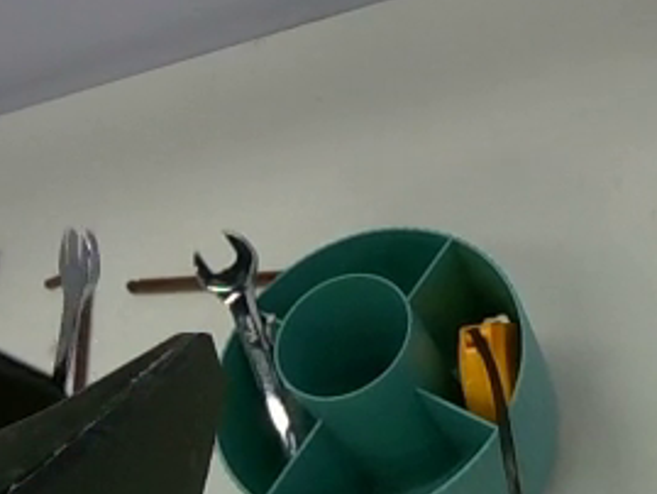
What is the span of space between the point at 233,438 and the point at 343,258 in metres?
0.101

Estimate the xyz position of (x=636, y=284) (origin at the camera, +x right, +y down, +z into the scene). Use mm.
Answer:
(164, 20, 499)

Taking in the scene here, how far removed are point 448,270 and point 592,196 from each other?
0.473 feet

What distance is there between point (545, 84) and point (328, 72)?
0.170 m

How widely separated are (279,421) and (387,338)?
0.061 meters

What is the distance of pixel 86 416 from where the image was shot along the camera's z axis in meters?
0.111

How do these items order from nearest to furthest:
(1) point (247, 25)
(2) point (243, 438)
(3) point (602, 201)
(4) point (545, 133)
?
1. (2) point (243, 438)
2. (3) point (602, 201)
3. (4) point (545, 133)
4. (1) point (247, 25)

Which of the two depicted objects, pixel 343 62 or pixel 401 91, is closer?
pixel 401 91

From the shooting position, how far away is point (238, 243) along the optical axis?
472 millimetres

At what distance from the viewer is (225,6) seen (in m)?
0.767

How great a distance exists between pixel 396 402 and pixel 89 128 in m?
0.462

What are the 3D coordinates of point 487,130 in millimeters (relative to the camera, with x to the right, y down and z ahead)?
(102, -74, 608)

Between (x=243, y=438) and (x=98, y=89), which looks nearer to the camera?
(x=243, y=438)

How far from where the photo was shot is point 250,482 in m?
0.427

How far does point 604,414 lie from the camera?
18.28 inches

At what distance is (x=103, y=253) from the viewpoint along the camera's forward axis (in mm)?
680

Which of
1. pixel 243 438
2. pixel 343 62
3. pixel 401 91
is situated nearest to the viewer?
pixel 243 438

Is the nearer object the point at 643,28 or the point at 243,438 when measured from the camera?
the point at 243,438

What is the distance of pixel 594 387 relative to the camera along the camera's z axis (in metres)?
0.475

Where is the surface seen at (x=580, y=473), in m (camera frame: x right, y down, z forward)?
(0.120, 0.108, 0.452)

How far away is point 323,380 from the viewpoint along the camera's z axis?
44.4cm

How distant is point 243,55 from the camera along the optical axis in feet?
2.488

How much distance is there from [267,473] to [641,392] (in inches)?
7.26
